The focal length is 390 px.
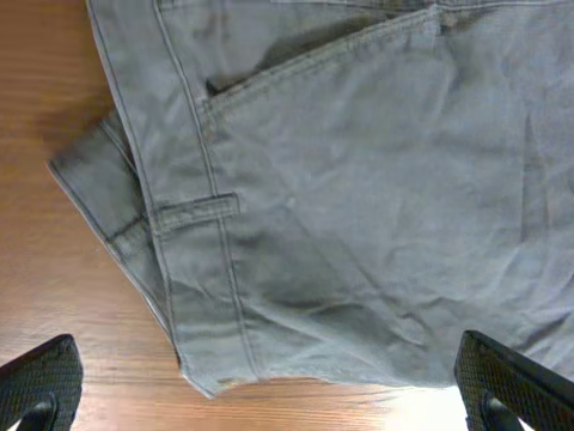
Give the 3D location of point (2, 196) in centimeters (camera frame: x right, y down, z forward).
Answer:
(-17.8, -1.2, 23.5)

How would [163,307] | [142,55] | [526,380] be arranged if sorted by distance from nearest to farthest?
[526,380] < [142,55] < [163,307]

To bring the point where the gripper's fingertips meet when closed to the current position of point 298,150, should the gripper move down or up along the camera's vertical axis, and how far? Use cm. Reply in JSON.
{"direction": "up", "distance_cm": 7.4}

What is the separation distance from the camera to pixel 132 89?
221mm

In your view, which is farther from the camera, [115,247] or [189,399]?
[189,399]

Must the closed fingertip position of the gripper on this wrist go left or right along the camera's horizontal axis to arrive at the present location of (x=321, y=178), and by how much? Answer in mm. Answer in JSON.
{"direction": "right", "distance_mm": 26}

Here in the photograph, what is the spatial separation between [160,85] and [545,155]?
0.794ft

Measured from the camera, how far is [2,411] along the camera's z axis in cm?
6.7

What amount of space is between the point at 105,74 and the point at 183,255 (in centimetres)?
11.7

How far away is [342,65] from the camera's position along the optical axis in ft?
0.758

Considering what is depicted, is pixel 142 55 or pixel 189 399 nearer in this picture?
pixel 142 55

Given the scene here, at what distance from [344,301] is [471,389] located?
17.0 centimetres

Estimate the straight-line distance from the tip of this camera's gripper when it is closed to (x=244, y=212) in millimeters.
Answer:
155

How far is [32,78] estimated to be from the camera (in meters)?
0.222

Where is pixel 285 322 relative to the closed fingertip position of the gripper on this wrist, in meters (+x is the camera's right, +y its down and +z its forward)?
(0.003, 0.036, 0.159)

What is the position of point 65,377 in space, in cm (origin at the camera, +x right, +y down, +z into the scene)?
(-5.1, 3.7, 8.6)

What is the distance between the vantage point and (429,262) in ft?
0.851

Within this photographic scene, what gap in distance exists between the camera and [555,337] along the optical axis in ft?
0.905

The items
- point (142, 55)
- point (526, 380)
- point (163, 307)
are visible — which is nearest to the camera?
point (526, 380)

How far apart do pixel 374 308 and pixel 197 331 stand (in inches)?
4.69

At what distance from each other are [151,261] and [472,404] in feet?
0.658

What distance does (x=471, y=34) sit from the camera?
233 millimetres

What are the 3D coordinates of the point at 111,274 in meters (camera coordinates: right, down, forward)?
(-0.115, 0.039, 0.249)

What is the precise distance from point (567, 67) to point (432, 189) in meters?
0.108

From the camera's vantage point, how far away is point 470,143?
24.5 centimetres

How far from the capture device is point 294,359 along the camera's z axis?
0.262 metres

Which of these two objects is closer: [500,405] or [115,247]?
[500,405]
